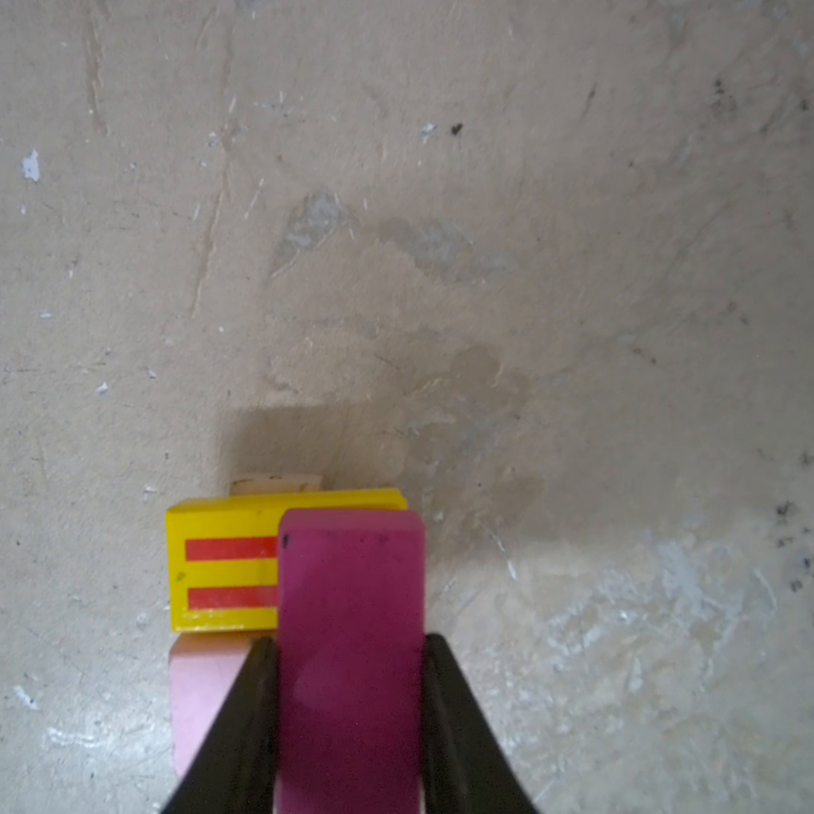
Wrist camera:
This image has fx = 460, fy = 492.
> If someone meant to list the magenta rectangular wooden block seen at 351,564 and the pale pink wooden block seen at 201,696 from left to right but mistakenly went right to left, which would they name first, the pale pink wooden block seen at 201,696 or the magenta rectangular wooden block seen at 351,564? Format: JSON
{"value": "the magenta rectangular wooden block"}
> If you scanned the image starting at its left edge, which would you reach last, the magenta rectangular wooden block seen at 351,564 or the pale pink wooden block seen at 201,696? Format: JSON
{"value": "the magenta rectangular wooden block"}
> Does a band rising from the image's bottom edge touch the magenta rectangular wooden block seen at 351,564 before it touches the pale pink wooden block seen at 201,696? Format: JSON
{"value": "no"}
